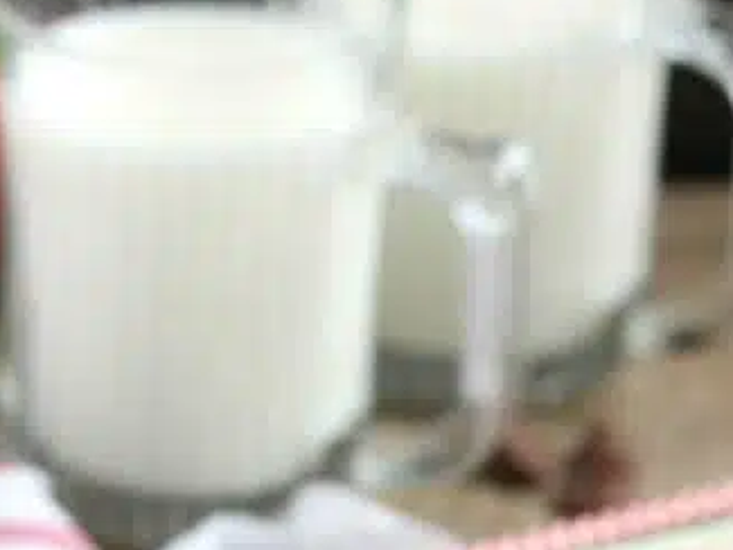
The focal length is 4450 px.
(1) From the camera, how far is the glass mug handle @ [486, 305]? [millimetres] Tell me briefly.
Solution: Somewhere near 942 mm.
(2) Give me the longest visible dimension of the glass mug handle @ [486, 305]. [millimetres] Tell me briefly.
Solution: Probably 72 mm.
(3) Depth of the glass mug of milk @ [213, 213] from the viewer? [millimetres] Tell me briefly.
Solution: It's about 914 mm away.
